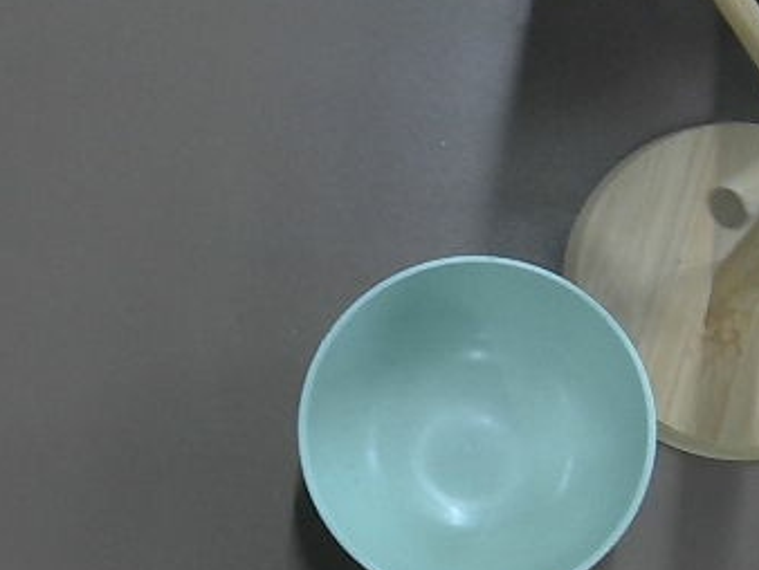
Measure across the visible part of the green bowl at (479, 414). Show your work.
Physical size ≈ 13.4 cm
Edges: (299, 430), (654, 430)
Apparent size = 654 − 299 = 355 px
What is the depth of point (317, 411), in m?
0.397
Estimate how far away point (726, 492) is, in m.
0.442
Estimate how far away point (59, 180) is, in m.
0.470
